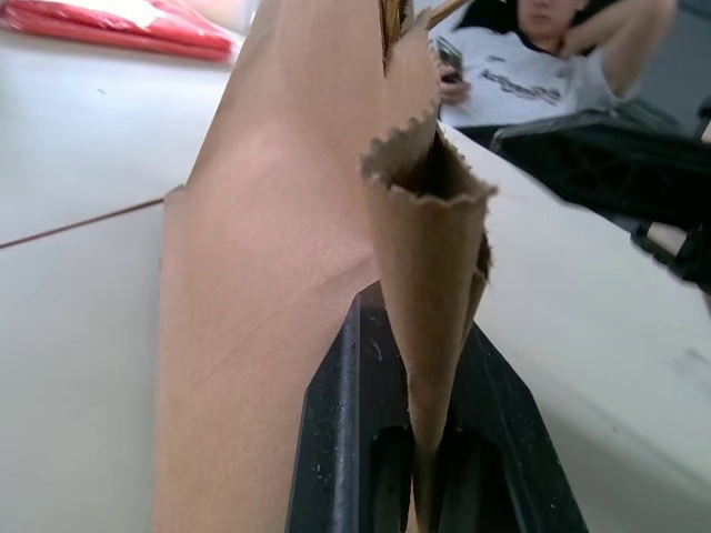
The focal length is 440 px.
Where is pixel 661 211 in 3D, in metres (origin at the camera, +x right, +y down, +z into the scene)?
(0.103, -0.019, 0.147)

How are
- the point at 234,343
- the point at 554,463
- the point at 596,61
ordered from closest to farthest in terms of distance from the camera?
the point at 554,463, the point at 234,343, the point at 596,61

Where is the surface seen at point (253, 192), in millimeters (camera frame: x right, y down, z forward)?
(-34, -25, 149)

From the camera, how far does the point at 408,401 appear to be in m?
0.061

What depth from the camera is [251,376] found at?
106 mm

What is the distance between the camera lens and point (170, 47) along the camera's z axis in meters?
0.415

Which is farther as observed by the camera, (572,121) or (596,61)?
(596,61)

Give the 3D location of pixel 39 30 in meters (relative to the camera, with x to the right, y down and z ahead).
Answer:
(-0.242, -0.183, 0.338)

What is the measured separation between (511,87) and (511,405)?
45.59 inches

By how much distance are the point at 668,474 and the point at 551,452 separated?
24.8 cm

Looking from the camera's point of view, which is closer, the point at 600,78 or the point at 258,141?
the point at 258,141

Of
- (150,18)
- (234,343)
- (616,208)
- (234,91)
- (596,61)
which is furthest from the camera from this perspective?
(596,61)

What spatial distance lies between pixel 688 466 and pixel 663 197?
195 mm

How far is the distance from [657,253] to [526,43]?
1120 mm

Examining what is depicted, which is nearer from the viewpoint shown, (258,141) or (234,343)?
(234,343)

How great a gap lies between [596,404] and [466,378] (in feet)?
0.797

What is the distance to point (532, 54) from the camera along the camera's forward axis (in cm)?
106.8

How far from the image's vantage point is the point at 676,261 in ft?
0.502

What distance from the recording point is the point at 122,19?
0.379 m

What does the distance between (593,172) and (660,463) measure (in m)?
0.194

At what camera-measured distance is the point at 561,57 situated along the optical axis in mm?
1065

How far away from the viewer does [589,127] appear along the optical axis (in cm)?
13.9

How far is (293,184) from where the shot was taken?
134mm
